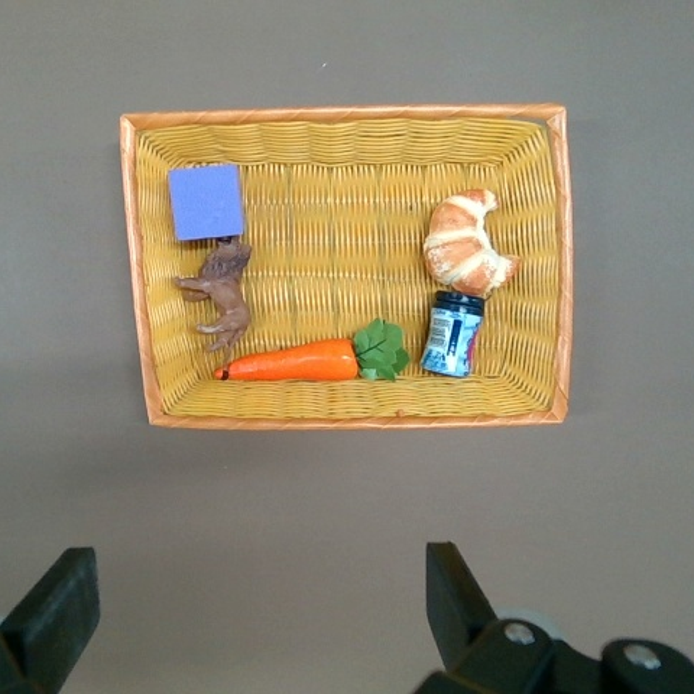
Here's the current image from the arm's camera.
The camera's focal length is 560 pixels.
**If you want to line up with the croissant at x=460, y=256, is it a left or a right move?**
right

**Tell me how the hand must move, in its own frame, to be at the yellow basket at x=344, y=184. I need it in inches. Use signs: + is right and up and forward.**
+2, +7, +16

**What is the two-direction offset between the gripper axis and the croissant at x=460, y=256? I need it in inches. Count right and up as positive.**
+6, +4

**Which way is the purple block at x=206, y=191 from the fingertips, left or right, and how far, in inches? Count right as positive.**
-3

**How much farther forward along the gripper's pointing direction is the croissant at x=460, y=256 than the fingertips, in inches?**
14

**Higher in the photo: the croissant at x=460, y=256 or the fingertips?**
the croissant at x=460, y=256

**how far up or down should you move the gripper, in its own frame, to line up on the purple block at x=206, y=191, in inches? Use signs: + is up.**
+6

